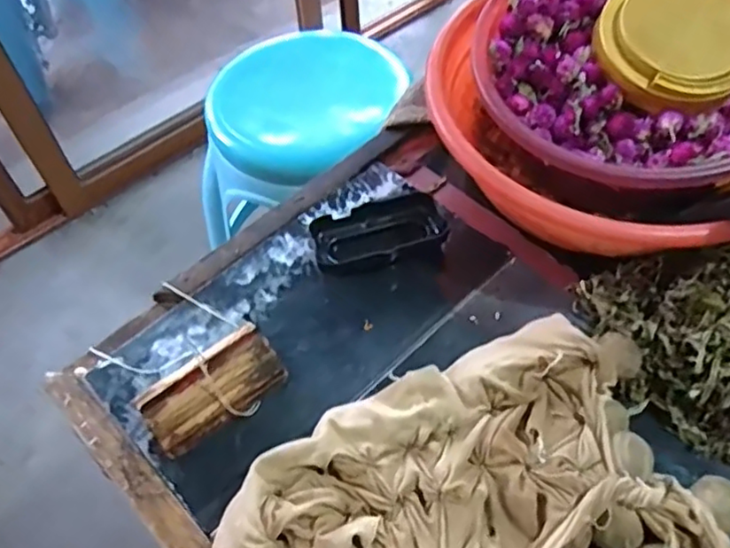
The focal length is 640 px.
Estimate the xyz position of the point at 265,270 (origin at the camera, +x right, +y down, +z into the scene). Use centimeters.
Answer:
(-8.2, -0.3, 52.6)

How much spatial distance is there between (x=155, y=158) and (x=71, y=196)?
20.3cm

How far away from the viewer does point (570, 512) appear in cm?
37.2

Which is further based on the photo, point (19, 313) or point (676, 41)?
point (19, 313)

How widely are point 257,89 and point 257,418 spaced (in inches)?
24.73

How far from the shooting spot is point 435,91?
506mm

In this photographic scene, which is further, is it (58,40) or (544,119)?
(58,40)

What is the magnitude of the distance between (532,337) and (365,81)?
606mm

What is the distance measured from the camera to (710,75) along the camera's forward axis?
0.48 m

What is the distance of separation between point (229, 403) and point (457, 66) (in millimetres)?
340

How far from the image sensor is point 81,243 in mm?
1374

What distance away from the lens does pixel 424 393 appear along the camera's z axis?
0.42 m

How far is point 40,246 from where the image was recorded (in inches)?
54.01

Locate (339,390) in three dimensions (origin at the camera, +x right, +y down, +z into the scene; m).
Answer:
(-0.018, 0.084, 0.463)

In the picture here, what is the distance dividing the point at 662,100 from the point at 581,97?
0.191 ft

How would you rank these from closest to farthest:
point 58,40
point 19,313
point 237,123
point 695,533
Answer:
1. point 695,533
2. point 237,123
3. point 19,313
4. point 58,40

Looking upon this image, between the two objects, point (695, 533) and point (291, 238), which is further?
point (291, 238)

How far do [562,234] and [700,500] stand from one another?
198 millimetres

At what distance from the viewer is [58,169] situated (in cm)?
136.9

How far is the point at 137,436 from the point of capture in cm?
44.3

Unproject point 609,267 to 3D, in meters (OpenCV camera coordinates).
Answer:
(0.190, -0.005, 0.502)

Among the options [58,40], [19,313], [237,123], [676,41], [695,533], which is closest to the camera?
[695,533]

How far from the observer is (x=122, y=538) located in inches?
38.95
